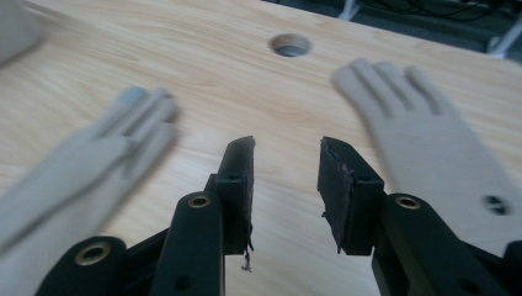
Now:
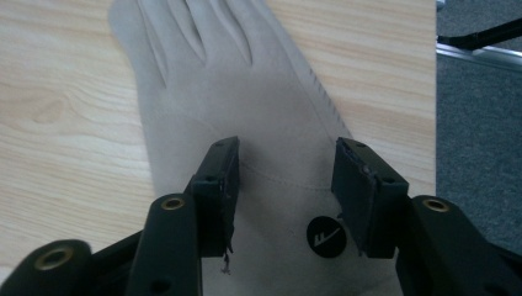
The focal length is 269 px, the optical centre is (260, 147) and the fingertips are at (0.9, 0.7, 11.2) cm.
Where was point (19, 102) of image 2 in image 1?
[288, 114]
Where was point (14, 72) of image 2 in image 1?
[280, 98]
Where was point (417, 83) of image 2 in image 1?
out of view
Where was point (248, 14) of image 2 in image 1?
[432, 89]
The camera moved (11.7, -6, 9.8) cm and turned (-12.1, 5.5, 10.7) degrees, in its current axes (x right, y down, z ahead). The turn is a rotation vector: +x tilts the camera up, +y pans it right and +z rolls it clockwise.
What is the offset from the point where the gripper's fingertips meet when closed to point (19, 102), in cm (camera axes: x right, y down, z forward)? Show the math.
Match in image 1: (288, 114)
Lens distortion: small
With the camera's turn undone = (288, 114) rotated by (12.1, -5.5, -10.7) degrees = (251, 52)
Parallax in x = 251 - 19 = 232 px
Pixels from centre = 251 - 260 = -9 px
Depth = (focal length * move right - pixels from centre * move ahead) / parallax = (269 * 11.7 - (-9) * 9.8) / 232 = (3147.3 - (-88.2)) / 232 = 3235.5 / 232 = 13.9 cm
Right of the camera: about -12.6 cm
Down from the camera: about -2.4 cm
Offset = (right, down, depth) - fingertips = (-12.6, -2.4, 13.9) - (0.9, 0.7, 11.2) = (-13.5, -3.1, 2.7) cm
Would the fingertips close on that exact spot? no
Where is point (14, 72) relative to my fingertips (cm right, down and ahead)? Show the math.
Match in image 1: (280, 98)
Lens distortion: small
With the camera's turn undone = (280, 98) rotated by (12.1, -5.5, -10.7) degrees = (239, 36)
Parallax in x = 239 - 14 = 225 px
Pixels from centre = 239 - 260 = -21 px
Depth = (focal length * move right - pixels from centre * move ahead) / parallax = (269 * 11.7 - (-21) * 9.8) / 225 = (3147.3 - (-205.8)) / 225 = 3353.1 / 225 = 14.9 cm
Right of the camera: about -13.8 cm
Down from the camera: about -4.2 cm
Offset = (right, down, depth) - fingertips = (-13.8, -4.2, 14.9) - (0.9, 0.7, 11.2) = (-14.7, -4.9, 3.7) cm
Would the fingertips close on that exact spot? no
